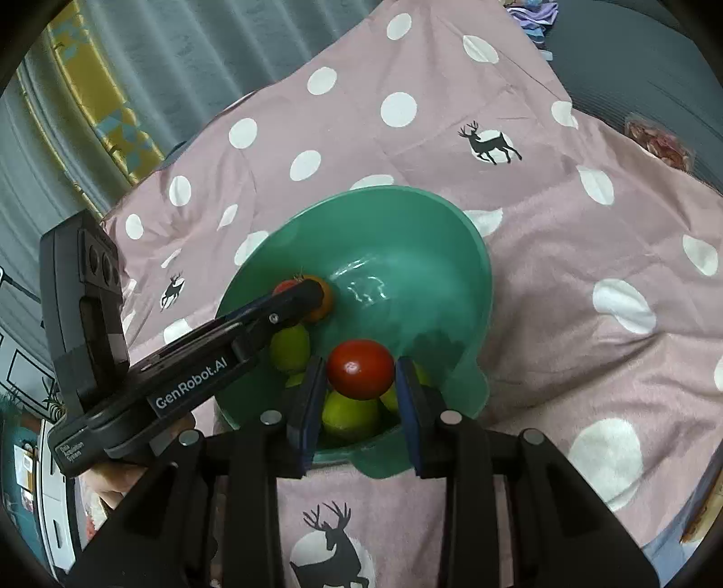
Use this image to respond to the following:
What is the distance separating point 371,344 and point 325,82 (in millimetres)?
533

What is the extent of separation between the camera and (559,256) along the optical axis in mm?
202

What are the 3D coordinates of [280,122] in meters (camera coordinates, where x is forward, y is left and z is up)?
(0.458, 0.164, 0.343)

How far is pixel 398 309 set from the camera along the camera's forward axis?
229 mm

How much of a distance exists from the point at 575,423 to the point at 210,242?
58.6 centimetres

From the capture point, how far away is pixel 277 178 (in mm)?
478

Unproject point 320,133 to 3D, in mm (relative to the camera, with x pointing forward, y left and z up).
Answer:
(448, 78, 300)

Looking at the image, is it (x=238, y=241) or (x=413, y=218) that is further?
(x=238, y=241)

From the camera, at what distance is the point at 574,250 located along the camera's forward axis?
7.94 inches

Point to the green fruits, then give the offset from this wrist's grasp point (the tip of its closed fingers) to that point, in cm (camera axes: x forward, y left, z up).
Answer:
[348,416], offset (2.4, 0.9, -3.6)

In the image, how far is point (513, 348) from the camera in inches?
6.80

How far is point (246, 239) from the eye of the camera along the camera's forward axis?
1.344 ft

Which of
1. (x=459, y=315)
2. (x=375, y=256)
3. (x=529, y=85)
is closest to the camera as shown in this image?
(x=459, y=315)

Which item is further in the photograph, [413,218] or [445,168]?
[445,168]

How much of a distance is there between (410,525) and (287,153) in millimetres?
568

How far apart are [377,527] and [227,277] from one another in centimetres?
36.1

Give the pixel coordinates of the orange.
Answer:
[326,304]

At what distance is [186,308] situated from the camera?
368 millimetres

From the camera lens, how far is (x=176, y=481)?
0.145ft
